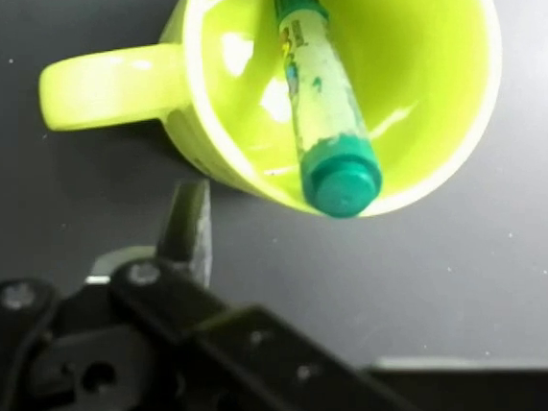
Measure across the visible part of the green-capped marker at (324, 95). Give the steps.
Actual size ≈ 1.7 cm
Edges: (290, 101), (352, 91)
Apparent size = √((352 − 290)² + (101 − 91)²) = 63 px
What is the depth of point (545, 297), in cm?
30.6
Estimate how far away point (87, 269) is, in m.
0.257
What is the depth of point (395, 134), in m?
0.211
